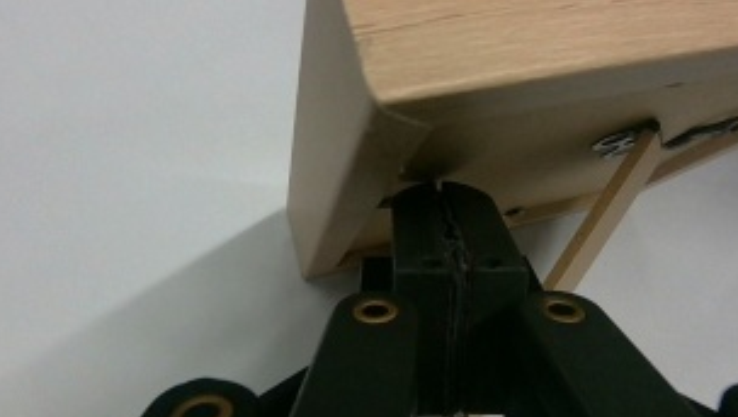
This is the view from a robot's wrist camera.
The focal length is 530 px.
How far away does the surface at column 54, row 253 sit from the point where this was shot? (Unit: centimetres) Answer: Approximately 16.5 cm.
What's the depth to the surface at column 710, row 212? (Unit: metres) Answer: Approximately 0.189 m.
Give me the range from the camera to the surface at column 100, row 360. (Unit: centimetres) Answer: Approximately 14.5 cm.
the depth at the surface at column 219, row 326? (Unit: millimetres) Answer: Approximately 153 mm.
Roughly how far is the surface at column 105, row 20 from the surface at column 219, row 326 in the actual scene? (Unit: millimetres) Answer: Approximately 164 mm.
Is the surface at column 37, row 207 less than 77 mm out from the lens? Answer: No.
